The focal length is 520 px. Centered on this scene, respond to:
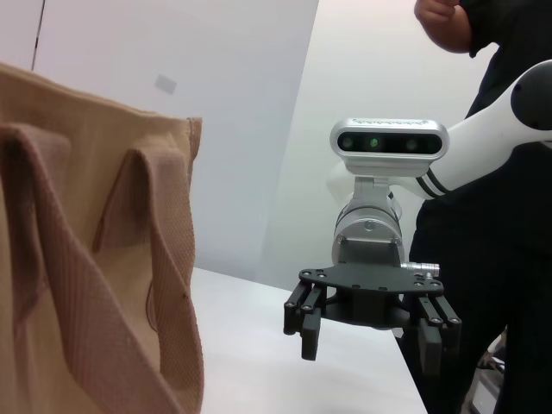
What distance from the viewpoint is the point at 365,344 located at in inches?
29.15

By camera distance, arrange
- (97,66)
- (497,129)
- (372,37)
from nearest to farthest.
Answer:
(497,129) → (97,66) → (372,37)

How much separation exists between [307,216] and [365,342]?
116.5cm

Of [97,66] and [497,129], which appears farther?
[97,66]

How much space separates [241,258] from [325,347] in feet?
0.97

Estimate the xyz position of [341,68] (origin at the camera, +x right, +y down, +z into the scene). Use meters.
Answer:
(0.252, -0.496, 1.854)

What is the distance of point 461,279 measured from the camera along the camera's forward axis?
968 millimetres

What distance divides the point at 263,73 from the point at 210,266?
0.34 metres

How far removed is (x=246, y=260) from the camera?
3.109 ft

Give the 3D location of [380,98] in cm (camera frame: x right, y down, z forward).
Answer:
(39.9, -40.0, 190.4)

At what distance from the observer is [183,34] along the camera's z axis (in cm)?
81.6

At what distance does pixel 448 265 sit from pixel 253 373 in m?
0.55

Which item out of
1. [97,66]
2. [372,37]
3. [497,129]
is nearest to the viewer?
[497,129]

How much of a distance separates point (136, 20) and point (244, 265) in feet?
1.45

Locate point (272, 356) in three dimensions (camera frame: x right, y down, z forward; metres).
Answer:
(0.003, 0.175, 0.626)

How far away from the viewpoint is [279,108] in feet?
2.93

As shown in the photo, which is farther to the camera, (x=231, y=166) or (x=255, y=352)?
(x=231, y=166)

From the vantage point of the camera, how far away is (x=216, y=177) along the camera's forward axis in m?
0.89

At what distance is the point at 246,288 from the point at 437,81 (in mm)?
1401

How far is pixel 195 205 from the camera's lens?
2.931 ft

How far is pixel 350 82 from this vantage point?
1.87 metres

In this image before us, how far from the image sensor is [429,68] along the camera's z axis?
1.92 m

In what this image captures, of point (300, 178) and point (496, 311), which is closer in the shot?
point (496, 311)
